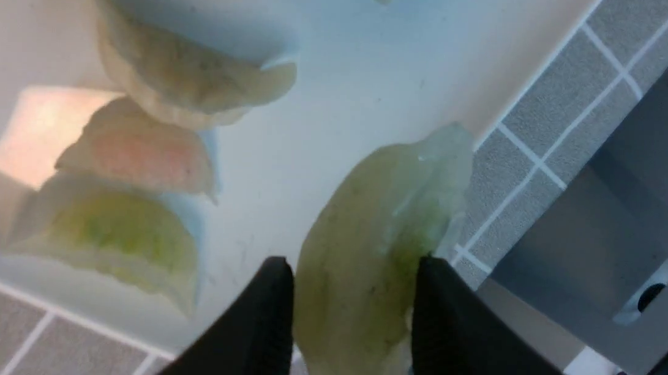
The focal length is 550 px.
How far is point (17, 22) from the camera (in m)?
0.150
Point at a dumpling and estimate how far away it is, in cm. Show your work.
Location: (197, 88)
Endpoints: (160, 121), (191, 41)
Apparent size = sqrt((191 - 160)**2 + (121 - 41)**2) = 86 px
True size ~ 2.5 cm
Distance = focal length * true size / apparent size = 550 * 2.5 / 86 = 16.0 cm
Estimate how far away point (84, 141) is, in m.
0.162
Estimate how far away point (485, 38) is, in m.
0.193
